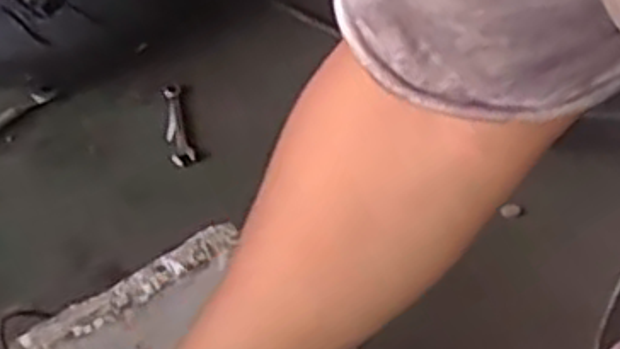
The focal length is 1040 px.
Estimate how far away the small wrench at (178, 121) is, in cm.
106.8
